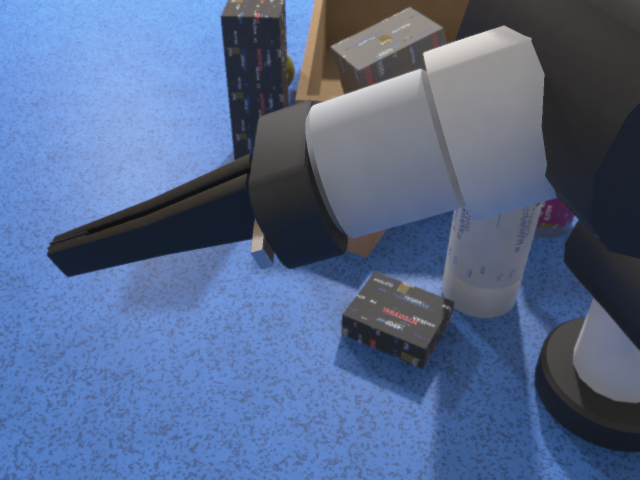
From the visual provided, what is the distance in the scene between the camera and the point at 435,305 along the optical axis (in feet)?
2.112

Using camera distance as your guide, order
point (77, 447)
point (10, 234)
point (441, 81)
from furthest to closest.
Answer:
1. point (10, 234)
2. point (77, 447)
3. point (441, 81)

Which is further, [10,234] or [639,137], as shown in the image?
[10,234]

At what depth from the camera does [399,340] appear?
2.011 feet

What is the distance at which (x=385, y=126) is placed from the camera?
26.2cm

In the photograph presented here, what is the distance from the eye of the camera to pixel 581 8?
0.766 ft

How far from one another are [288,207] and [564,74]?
111 mm

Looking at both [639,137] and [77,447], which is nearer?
[639,137]

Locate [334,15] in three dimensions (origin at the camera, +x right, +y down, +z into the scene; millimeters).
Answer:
(23, -363, 1091)

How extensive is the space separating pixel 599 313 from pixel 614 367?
0.046 m

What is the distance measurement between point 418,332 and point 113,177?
45.2cm

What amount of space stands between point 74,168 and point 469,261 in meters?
0.524

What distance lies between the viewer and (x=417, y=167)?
0.261 meters

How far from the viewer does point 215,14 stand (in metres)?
1.246

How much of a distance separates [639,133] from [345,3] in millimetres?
933

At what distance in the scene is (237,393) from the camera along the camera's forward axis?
60.0 cm

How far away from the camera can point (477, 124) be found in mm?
247

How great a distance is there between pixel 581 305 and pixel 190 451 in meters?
0.407

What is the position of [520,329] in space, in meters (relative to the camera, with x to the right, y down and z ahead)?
(0.195, 0.087, 0.658)

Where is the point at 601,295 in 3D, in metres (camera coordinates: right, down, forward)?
(0.211, 0.042, 0.505)

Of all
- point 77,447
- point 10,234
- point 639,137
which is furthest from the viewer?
point 10,234

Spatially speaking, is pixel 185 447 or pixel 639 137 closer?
pixel 639 137

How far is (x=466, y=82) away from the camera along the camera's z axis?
249 millimetres
